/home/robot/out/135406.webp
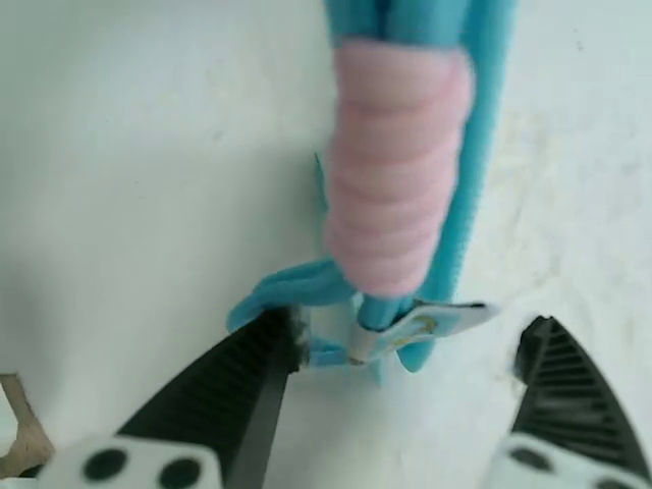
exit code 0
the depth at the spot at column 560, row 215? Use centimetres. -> 19.2 cm
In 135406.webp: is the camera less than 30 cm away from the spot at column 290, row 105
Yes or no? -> Yes
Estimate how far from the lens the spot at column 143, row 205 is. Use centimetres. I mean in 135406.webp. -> 23.2 cm
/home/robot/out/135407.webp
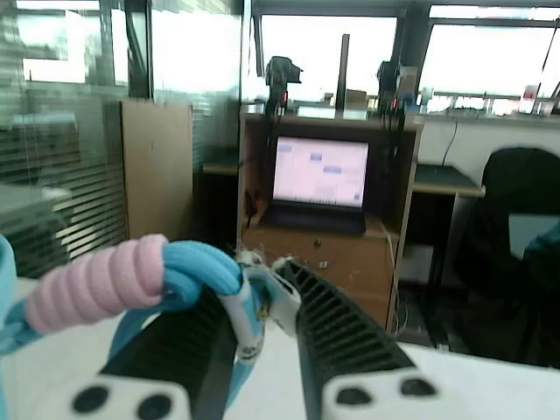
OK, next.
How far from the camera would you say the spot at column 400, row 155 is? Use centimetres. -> 131.5 cm
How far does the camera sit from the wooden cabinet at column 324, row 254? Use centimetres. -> 126.7 cm
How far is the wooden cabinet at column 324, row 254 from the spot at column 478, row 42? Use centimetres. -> 165.1 cm
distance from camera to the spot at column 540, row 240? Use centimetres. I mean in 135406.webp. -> 18.8 cm
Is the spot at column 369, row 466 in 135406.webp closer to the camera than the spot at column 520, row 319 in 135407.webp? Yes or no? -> Yes
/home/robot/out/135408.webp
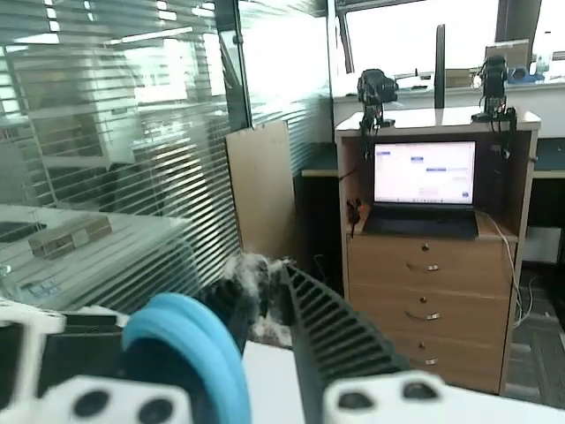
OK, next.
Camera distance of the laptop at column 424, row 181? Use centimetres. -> 139.4 cm
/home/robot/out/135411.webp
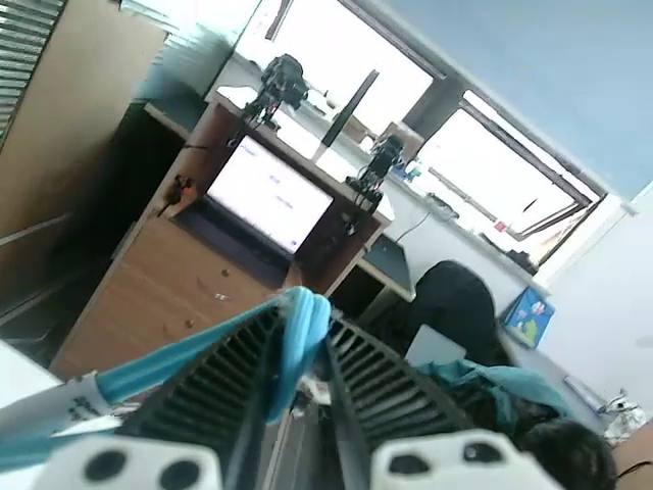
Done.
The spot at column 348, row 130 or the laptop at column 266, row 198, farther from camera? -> The spot at column 348, row 130
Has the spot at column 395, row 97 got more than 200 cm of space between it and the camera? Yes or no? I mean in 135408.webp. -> No
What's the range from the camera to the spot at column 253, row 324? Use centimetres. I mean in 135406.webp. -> 11.8 cm
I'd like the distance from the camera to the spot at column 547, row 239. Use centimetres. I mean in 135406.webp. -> 18.8 cm
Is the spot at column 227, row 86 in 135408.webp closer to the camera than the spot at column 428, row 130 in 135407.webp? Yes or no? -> Yes
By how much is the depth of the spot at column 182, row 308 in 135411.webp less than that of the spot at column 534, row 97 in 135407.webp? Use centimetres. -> 90.7 cm
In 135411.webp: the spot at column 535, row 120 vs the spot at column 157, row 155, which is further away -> The spot at column 535, row 120
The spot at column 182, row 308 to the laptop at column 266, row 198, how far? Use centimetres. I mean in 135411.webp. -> 44.2 cm
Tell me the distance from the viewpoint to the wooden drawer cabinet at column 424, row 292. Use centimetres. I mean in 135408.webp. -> 130.4 cm
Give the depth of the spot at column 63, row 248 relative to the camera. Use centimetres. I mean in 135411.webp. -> 177.9 cm
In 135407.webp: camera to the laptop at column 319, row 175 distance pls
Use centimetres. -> 142.7 cm
